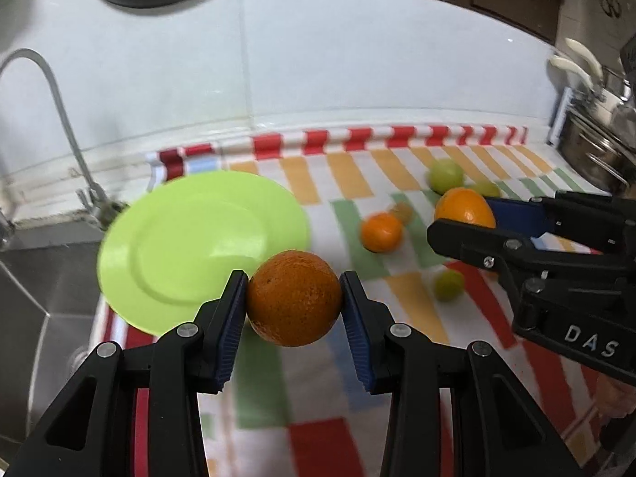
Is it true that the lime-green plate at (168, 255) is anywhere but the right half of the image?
yes
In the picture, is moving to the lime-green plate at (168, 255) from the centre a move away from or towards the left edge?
towards
